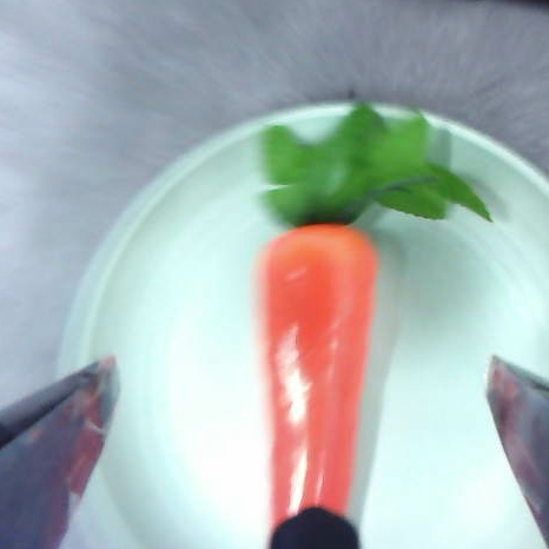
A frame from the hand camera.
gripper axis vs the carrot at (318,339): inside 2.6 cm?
yes
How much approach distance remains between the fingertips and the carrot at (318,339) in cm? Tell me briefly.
3.8 cm from the fingertips.
